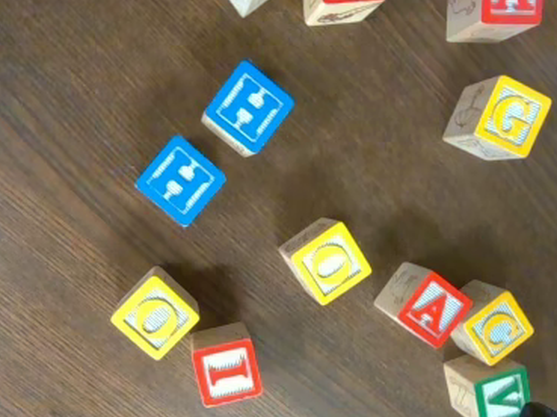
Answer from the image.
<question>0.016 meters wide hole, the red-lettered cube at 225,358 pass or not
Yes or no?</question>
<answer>no</answer>
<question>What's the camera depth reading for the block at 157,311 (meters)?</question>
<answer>0.229 meters</answer>
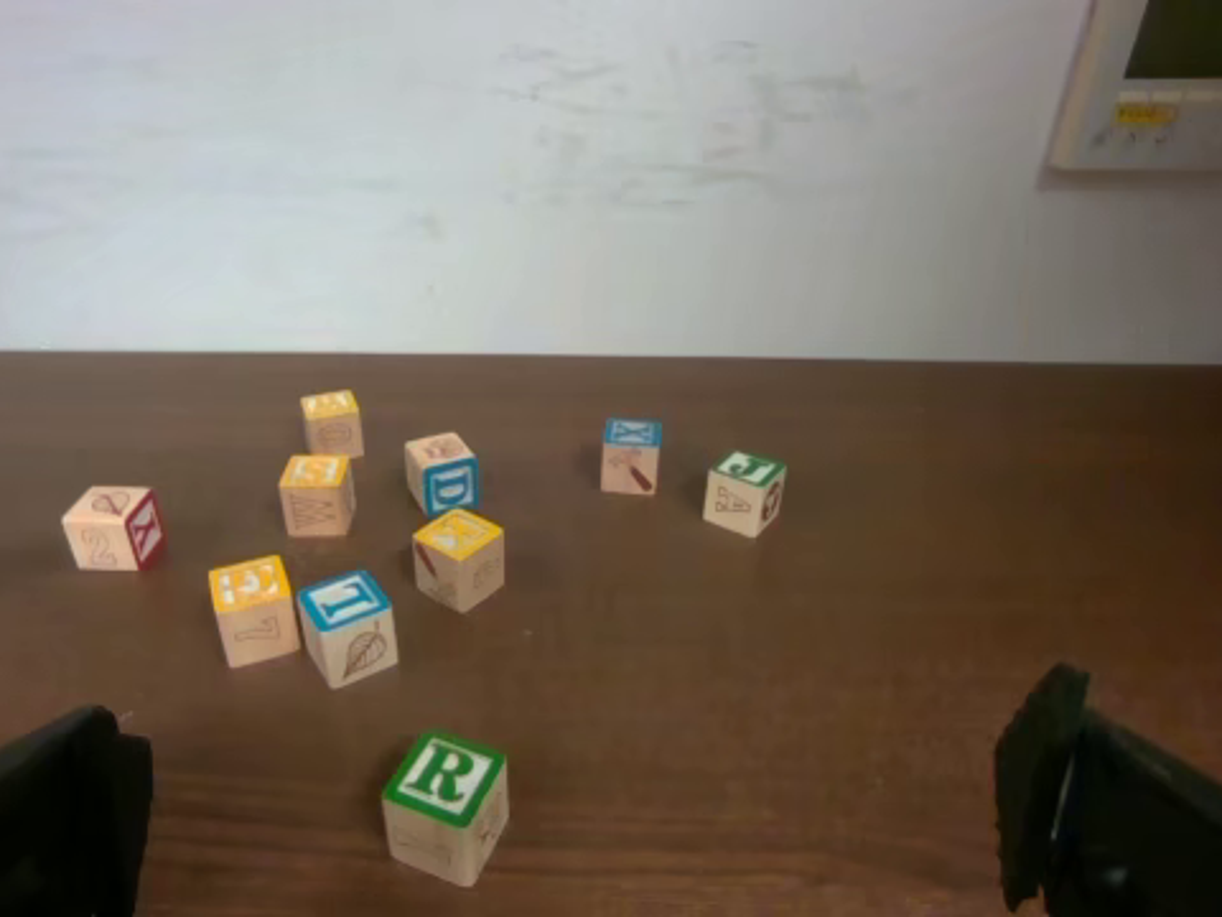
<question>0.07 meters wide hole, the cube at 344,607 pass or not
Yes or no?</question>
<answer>yes</answer>
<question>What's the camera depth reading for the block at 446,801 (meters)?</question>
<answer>0.251 meters</answer>
